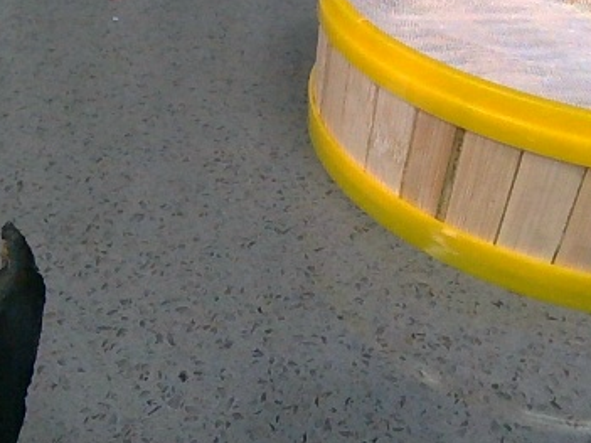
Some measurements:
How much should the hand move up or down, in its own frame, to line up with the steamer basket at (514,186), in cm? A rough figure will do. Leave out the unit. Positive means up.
-4
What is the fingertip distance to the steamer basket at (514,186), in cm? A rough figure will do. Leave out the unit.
12
